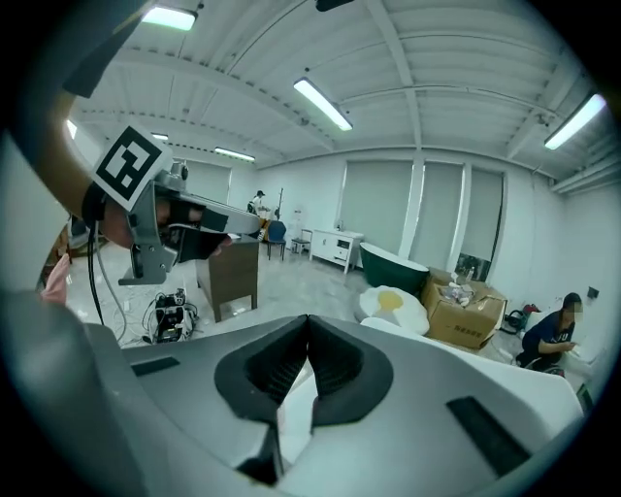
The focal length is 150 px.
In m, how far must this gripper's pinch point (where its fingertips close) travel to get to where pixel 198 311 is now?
1.658

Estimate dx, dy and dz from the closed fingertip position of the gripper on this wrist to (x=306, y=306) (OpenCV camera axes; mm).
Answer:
(-57, 648, 1533)

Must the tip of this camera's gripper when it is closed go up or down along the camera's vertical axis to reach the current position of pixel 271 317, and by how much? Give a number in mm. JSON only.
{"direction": "down", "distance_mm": 662}

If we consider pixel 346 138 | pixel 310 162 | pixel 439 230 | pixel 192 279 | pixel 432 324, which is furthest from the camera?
pixel 310 162

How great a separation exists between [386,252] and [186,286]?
3.189 m

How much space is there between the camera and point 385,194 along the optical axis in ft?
8.777

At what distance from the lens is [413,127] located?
1.557 metres

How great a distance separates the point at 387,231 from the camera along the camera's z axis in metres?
2.721

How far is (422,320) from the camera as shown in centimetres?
119.6

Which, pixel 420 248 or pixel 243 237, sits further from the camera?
pixel 420 248

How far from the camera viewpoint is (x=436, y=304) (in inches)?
46.74

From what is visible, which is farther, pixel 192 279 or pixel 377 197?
pixel 377 197

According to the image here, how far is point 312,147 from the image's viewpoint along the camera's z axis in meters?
3.299

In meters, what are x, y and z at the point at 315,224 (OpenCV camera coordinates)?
(0.109, -0.559, 3.716)

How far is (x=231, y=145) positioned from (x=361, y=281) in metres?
4.373

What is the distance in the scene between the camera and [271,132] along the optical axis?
2729mm

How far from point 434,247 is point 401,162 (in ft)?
5.734

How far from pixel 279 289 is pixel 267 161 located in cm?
469.6

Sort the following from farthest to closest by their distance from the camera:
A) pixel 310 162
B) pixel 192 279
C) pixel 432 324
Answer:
pixel 310 162, pixel 192 279, pixel 432 324

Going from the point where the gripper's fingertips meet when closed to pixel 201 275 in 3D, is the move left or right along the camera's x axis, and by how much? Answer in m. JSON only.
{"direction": "left", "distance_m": 1.112}

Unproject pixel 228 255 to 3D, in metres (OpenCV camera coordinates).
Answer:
(-0.672, 0.075, 1.089)

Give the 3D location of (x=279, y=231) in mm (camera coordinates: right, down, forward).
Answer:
(-700, -331, 3178)

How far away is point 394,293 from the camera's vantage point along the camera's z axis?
1665 mm

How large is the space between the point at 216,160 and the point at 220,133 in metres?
1.964

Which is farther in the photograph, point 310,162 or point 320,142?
point 310,162

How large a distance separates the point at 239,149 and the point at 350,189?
3391 millimetres

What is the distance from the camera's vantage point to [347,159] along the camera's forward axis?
302.9 centimetres
